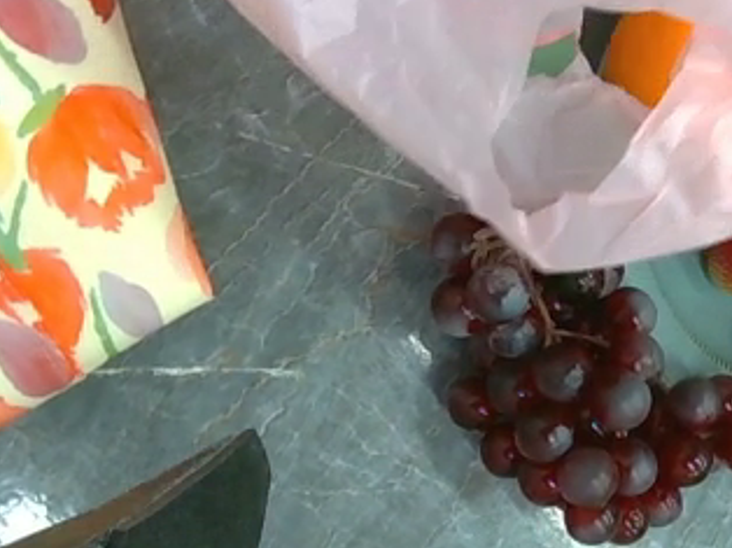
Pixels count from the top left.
- So how far away from us is pixel 52,402 in this picture?
A) 31.5 centimeters
B) 15.7 centimeters
- A
- In terms of distance to the camera, which is greater: pixel 343,220 or pixel 8,120?
A) pixel 8,120
B) pixel 343,220
- B
- Work out how far pixel 406,451 is from the camera's viewpoint.
A) 34.1 centimeters
B) 56.6 centimeters
- A
- How far away from the viewer does pixel 215,397 sit?
A) 65.8 centimeters
B) 8.0 centimeters
C) 32.7 centimeters
D) 16.2 centimeters
- C
